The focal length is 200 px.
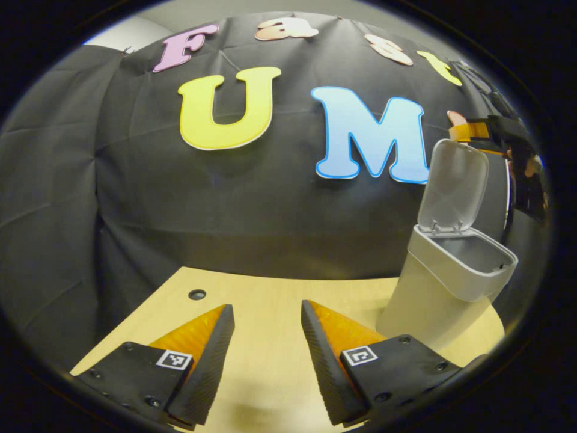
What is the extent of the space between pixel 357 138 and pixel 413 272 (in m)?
0.414

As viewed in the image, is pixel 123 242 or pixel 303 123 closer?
pixel 303 123

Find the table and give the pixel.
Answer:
(263,295)

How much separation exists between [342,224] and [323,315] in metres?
0.459

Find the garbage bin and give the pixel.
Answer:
(447, 279)

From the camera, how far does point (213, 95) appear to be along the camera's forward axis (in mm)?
470

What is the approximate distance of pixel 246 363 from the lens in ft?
0.923

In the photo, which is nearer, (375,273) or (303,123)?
(303,123)

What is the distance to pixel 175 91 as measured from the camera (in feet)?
1.520

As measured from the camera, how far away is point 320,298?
52.5 centimetres

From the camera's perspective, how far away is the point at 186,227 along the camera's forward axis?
584 mm

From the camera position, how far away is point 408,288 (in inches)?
11.80

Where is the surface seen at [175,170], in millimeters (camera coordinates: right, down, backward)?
(-365, -177, -538)

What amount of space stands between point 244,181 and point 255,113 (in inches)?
9.29

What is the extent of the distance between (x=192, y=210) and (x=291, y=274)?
406 millimetres

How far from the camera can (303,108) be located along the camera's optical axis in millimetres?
480

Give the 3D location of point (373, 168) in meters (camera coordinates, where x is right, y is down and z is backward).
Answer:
(0.246, -0.156, -0.498)

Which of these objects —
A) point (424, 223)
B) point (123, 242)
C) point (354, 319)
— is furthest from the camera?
point (123, 242)

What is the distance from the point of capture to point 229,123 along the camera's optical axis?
1.619 ft
